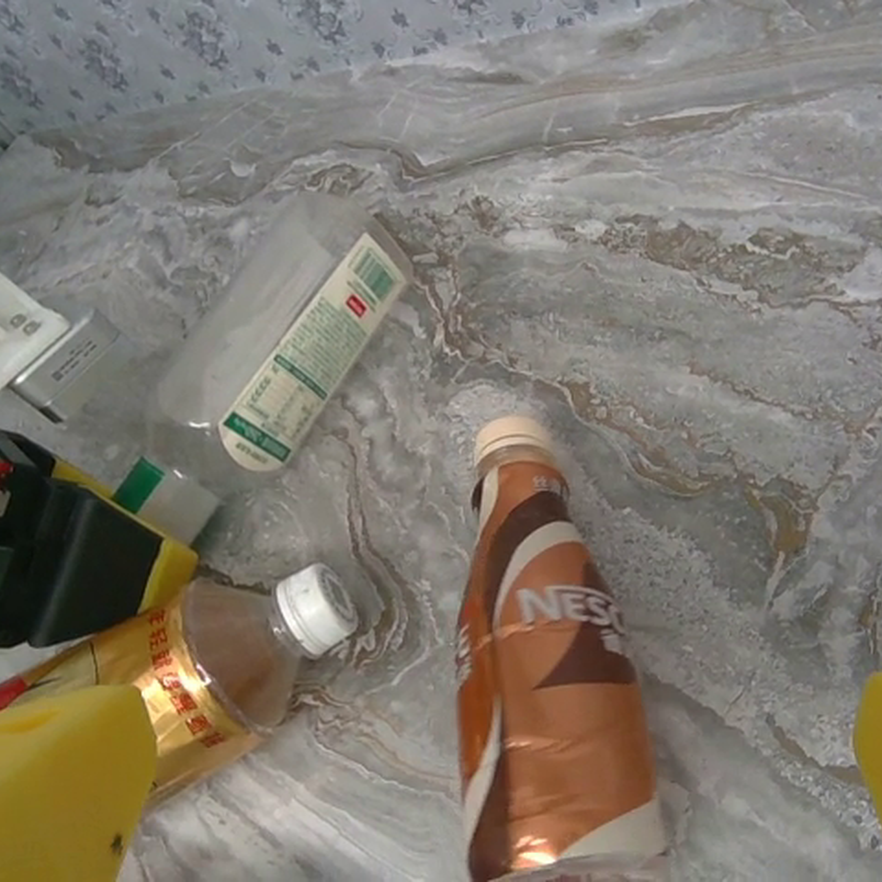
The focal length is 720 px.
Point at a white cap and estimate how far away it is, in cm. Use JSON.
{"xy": [316, 607], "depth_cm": 25.5}
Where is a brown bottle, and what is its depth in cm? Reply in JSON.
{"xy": [557, 754], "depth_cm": 18.1}
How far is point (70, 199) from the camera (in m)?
0.59
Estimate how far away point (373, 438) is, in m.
0.34
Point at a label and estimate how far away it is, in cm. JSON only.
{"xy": [276, 408], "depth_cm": 33.0}
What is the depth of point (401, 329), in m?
0.38
